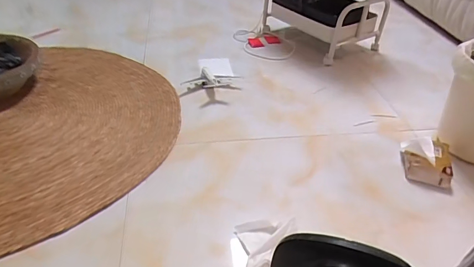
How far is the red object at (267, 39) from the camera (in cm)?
160.0
